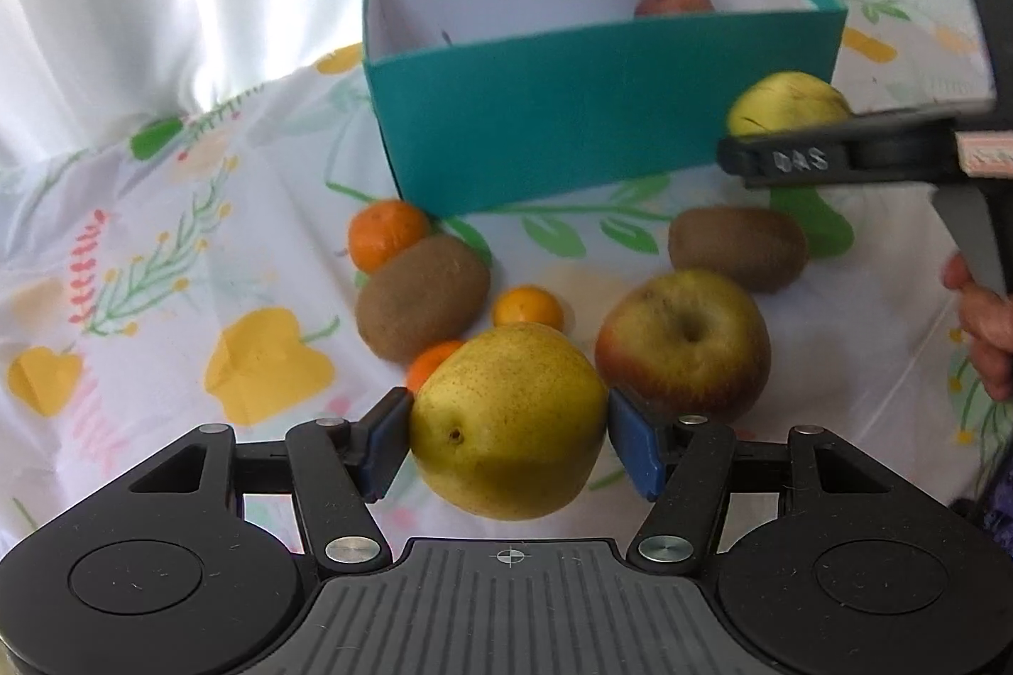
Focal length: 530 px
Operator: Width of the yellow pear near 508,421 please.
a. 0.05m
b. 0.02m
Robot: a. 0.05m
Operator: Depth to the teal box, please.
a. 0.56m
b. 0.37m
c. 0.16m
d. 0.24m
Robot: d. 0.24m
